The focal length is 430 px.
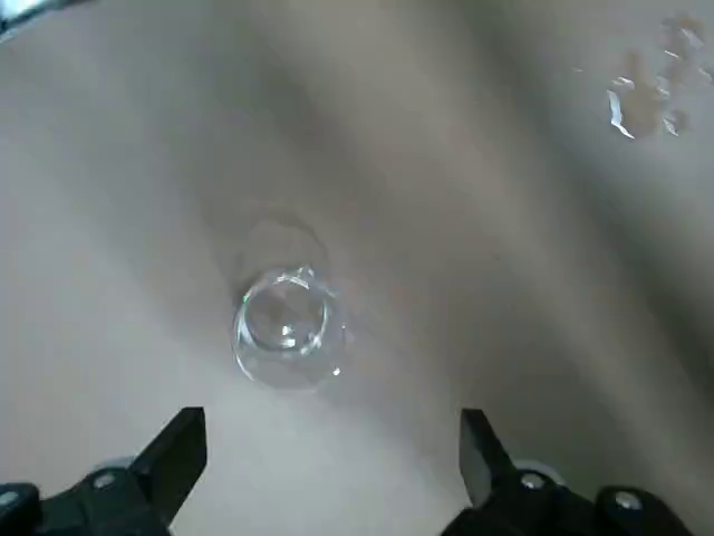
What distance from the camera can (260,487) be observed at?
44.3 centimetres

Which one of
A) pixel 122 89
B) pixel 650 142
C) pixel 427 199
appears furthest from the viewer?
pixel 650 142

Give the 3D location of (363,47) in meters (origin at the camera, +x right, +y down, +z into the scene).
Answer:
(0.004, -0.236, 0.448)

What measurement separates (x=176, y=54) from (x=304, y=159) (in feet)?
0.499

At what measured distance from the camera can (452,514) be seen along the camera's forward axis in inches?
19.54

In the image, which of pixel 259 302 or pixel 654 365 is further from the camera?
pixel 654 365

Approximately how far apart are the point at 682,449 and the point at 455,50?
1.924 feet

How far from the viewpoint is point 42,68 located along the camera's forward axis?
38.2 centimetres

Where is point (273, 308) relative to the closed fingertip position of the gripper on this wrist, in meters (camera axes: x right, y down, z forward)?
(-0.078, -0.016, 0.283)

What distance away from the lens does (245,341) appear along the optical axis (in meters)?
0.434

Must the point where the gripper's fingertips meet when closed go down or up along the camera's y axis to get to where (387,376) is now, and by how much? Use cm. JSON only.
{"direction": "down", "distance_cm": 6.1}

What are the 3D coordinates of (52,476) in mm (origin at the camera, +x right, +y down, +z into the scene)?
(-284, 188, 398)

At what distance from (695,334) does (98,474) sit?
27.24 inches

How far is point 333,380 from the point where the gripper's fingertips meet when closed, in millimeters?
307

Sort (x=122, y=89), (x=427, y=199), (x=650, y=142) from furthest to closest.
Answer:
(x=650, y=142) → (x=427, y=199) → (x=122, y=89)

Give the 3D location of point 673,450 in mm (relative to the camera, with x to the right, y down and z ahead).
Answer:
(416, 234, 568)

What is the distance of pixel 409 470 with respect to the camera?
481 millimetres

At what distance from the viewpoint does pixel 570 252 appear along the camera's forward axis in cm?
51.8

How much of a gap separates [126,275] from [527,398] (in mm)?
457

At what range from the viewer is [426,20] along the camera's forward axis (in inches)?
18.20

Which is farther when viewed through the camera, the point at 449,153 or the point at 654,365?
the point at 654,365

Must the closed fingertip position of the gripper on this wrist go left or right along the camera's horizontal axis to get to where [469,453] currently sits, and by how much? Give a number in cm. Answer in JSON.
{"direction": "right", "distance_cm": 4.1}

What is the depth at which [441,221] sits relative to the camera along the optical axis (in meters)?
0.477

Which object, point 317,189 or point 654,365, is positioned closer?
point 317,189

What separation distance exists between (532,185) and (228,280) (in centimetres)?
35.7

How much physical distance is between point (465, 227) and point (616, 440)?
0.342 meters

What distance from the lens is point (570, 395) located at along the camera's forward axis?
0.527m
